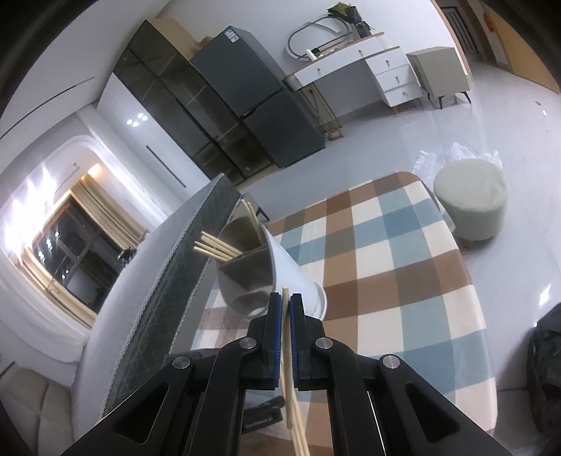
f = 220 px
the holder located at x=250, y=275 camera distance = 12.2 inches
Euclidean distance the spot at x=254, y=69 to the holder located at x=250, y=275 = 69.4 inches
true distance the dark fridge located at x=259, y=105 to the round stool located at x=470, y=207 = 67.4 inches
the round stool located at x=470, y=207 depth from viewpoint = 16.8 inches
